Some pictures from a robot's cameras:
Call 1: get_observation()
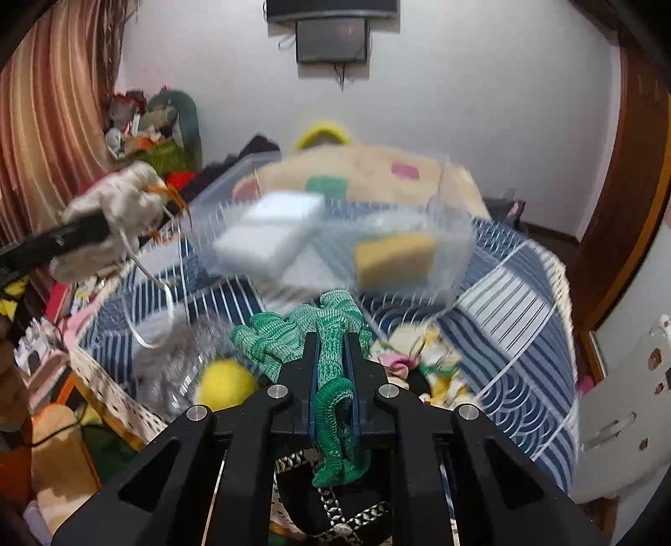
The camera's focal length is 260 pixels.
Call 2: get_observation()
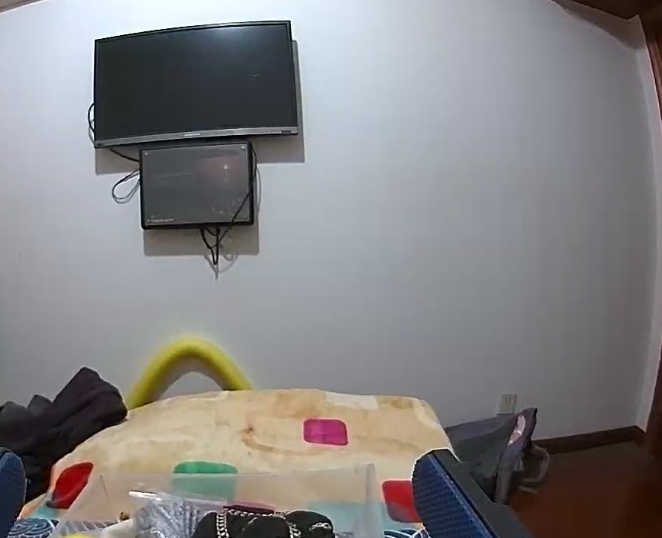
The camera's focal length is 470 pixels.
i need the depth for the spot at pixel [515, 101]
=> 174.0 centimeters
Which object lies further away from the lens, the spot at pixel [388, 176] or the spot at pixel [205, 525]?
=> the spot at pixel [388, 176]
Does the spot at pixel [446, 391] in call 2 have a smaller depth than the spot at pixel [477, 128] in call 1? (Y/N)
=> N
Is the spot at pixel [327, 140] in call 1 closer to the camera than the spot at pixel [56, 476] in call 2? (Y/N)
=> N
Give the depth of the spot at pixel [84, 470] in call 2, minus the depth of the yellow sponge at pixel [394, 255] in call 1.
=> 46.4 centimeters
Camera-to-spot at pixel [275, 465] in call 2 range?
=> 71.8 centimeters
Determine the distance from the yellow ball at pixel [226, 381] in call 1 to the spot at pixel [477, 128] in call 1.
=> 171.7 centimeters
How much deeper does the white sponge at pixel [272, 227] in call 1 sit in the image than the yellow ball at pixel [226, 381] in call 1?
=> 5.4 centimeters
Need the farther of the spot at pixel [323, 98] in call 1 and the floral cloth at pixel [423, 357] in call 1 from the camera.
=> the spot at pixel [323, 98] in call 1
